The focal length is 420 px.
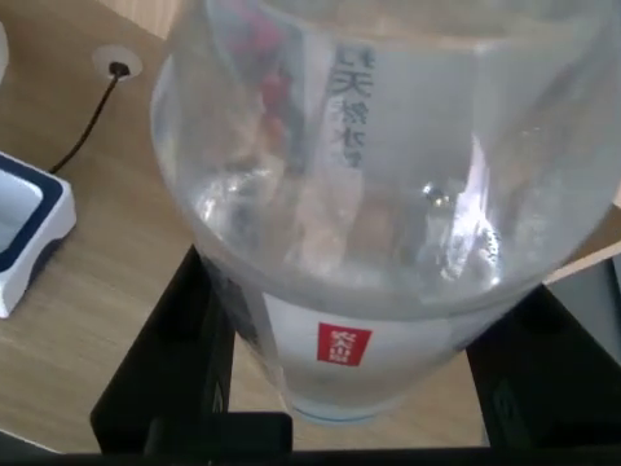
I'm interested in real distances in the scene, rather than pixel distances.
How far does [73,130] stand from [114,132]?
1.64 inches

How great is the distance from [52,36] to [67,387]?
0.403 m

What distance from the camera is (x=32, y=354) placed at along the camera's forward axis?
347 millimetres

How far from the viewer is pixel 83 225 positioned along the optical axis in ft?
1.348

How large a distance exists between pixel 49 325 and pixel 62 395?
0.061 m

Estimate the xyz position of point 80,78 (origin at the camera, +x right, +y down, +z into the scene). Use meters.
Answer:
(-0.267, -0.180, 0.481)

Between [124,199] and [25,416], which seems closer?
[25,416]

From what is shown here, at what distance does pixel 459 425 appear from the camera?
0.516 m

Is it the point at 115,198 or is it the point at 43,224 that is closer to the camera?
the point at 43,224

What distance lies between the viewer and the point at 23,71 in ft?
1.486

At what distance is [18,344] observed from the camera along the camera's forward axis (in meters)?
0.345

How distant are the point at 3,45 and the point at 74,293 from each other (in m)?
0.248

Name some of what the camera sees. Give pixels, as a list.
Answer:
- water bottle [408, 194]

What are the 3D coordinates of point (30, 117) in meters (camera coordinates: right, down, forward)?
(-0.294, -0.121, 0.432)

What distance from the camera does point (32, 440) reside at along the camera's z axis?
0.322 m

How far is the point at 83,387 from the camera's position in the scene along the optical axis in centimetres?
35.3

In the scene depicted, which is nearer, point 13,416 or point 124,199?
point 13,416

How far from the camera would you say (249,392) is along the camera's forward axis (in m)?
0.407
